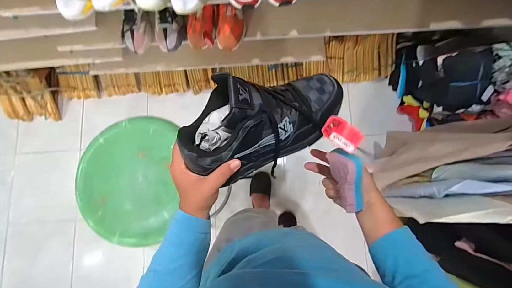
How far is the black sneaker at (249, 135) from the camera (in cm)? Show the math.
Edges: (177, 133), (322, 133)
Real size across the line of sight ≈ 21.8 cm
Size in pixels = 322 − 177 = 145 px
Focal length ≈ 240 px
Distance = focal length × real size / size in pixels = 240 × 21.8 / 145 = 36.1 cm
